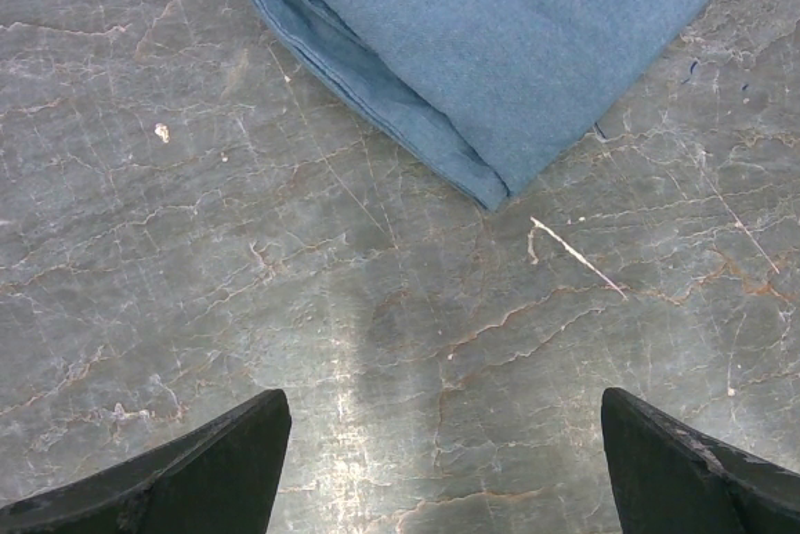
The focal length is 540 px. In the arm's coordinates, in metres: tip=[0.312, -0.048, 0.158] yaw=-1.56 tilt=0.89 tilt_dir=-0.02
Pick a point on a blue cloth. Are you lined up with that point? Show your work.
Blue cloth: at (484, 86)
Going straight down, the gripper lands at: (433, 366)
Gap right in the picture ≈ 0.024 m
Gap up in the picture ≈ 0.137 m
Picture right, in the arm's axes = (cos(yaw), sin(yaw)) = (cos(-1.56), sin(-1.56)) = (0.011, -1.000)
Picture up, in the arm's axes = (-sin(yaw), cos(yaw)) = (1.000, 0.011)
Move = gap right × picture right + gap up × picture up = 0.024 × (0.011, -1.000) + 0.137 × (1.000, 0.011) = (0.137, -0.022) m
New position = tip + move = (0.312, -0.048) + (0.137, -0.022) = (0.449, -0.070) m
Length of the move = √(0.137² + (-0.022)²) = 0.139 m
Lined up (within 0.02 m)? 0.139 ≥ 0.02, so no
